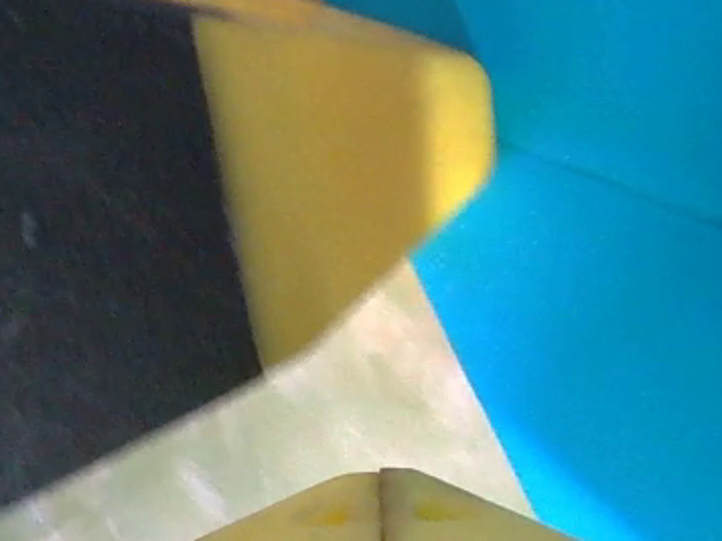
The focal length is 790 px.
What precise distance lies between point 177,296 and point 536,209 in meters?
0.046

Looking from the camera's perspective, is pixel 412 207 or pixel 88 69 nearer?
pixel 88 69

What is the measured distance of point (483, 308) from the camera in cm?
10.9

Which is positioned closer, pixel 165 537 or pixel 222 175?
pixel 222 175

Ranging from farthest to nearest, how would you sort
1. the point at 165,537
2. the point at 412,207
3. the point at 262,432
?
the point at 165,537
the point at 262,432
the point at 412,207

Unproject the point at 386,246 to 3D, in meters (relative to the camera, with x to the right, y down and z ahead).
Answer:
(0.003, -0.003, 0.085)

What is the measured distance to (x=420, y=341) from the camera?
0.391ft

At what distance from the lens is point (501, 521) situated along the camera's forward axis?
0.078 meters

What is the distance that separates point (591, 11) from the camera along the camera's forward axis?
0.278 ft

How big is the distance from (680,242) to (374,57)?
4.0 cm

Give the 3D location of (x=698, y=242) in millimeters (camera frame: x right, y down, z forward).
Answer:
(37, -3, 86)

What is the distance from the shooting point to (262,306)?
3.03 inches

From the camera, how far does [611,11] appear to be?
0.083 meters

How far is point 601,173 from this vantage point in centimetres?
9.0

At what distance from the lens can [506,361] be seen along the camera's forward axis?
0.359 ft

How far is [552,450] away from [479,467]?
0.047ft

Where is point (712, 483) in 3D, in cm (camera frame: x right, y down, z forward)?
(4.1, 2.5, 9.4)

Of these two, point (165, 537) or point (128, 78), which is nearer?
point (128, 78)

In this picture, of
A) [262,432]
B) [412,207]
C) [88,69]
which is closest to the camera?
[88,69]

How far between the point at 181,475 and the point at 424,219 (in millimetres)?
118

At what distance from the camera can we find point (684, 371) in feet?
0.301

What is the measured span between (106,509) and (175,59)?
0.182 meters

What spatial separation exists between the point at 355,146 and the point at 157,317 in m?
0.025
